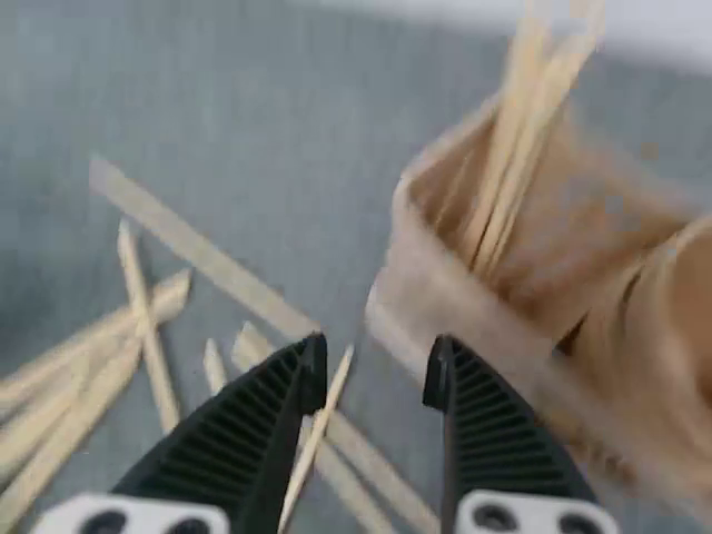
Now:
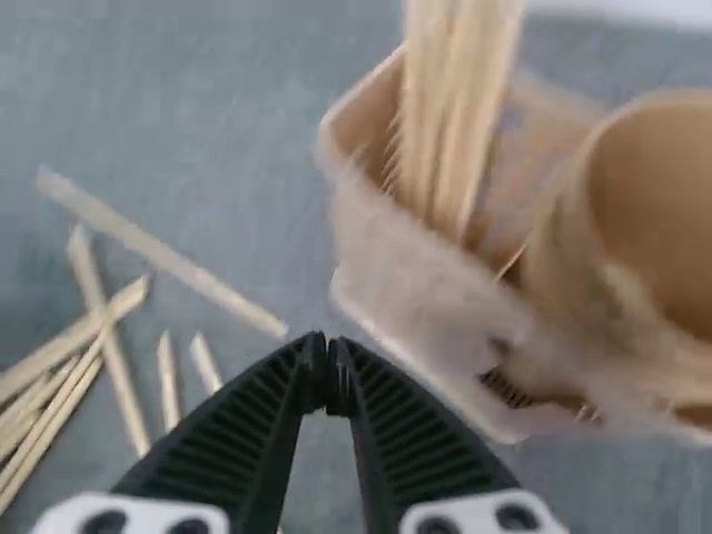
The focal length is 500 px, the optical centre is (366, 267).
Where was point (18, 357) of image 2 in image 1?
[63, 343]
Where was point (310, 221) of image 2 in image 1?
[351, 236]
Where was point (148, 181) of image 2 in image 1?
[197, 180]
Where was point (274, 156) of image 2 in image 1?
[320, 166]
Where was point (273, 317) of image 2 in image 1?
[306, 329]
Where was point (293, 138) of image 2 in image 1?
[340, 149]
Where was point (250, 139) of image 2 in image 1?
[299, 146]
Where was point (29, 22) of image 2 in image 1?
[89, 2]
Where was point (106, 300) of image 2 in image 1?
[149, 296]
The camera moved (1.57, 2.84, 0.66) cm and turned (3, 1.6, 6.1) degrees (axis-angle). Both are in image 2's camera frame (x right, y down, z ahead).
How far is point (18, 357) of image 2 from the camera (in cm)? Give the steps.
In image 1: (63, 343)
Lens distortion: small
With the camera's turn undone = (63, 343) rotated by (-3, -1.6, -6.1) degrees = (52, 405)
Disparity in y = 405 - 357 = 48 px
Pixels from centre = 405 - 267 = 138 px
Depth = (focal length * move down - pixels from centre * move ahead) / disparity = (500 * 2.84 - 138 * 0.66) / 48 = (1420 - 91.08) / 48 = 1328.92 / 48 = 27.7 cm
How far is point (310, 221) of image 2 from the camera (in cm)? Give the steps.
In image 1: (351, 236)
Lens distortion: small
With the camera's turn undone = (351, 236) rotated by (-3, -1.6, -6.1) degrees = (335, 265)
Disparity in y = 265 - 221 = 44 px
Pixels from centre = 265 - 267 = -2 px
Depth = (focal length * move down - pixels from centre * move ahead) / disparity = (500 * 2.84 - (-2) * 0.66) / 44 = (1420 - (-1.32)) / 44 = 1421.32 / 44 = 32.3 cm
